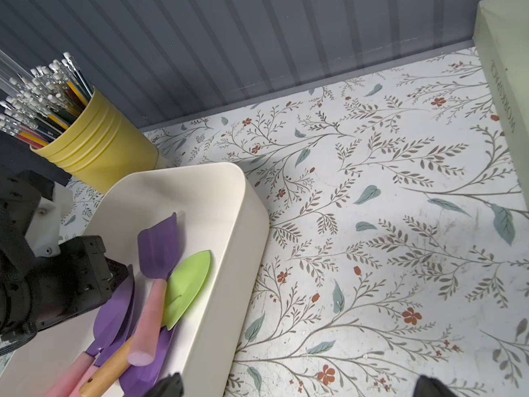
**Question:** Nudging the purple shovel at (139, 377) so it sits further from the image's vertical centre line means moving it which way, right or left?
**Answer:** left

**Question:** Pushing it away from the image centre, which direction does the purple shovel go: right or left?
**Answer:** left

